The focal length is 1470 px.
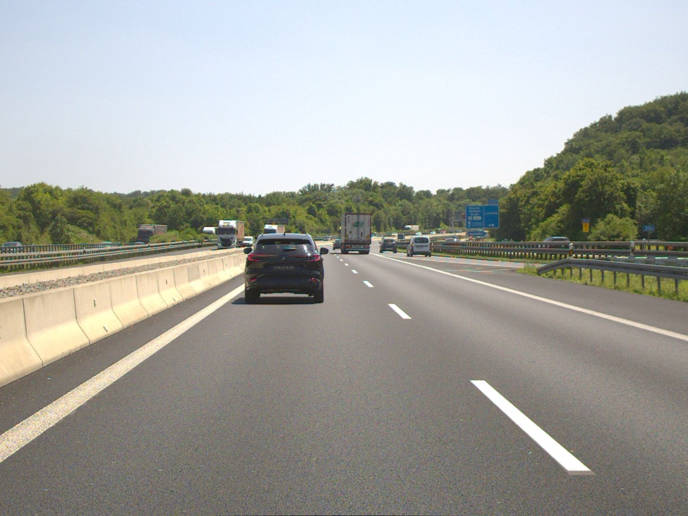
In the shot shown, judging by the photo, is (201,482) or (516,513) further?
(201,482)

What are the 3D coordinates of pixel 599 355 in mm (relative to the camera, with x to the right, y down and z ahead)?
(3273, 1247, 18916)

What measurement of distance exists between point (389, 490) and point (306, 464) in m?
1.14

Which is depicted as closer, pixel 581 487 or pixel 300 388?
pixel 581 487

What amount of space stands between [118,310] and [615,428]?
12584 mm

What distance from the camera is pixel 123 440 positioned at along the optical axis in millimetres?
10808

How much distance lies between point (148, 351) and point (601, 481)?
429 inches

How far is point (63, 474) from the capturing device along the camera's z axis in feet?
30.6

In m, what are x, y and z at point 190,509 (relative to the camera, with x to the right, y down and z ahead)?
(-0.85, 1.38, 8.14)

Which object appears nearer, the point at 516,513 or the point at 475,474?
the point at 516,513

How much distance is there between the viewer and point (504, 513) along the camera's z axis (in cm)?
812

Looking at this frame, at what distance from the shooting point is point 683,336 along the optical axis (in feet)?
74.3

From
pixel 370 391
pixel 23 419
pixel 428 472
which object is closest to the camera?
pixel 428 472

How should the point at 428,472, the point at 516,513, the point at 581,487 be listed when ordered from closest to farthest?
the point at 516,513 → the point at 581,487 → the point at 428,472

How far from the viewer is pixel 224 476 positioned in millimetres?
9279

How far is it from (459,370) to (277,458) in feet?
22.2

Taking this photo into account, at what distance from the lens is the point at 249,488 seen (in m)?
8.89

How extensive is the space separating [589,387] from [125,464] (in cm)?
647

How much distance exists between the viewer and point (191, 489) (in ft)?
29.1

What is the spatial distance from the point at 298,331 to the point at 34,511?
15052mm

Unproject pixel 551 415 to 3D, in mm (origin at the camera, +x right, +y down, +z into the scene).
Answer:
(1755, 1321, 12501)

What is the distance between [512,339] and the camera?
70.8 feet

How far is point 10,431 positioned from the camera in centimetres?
1131
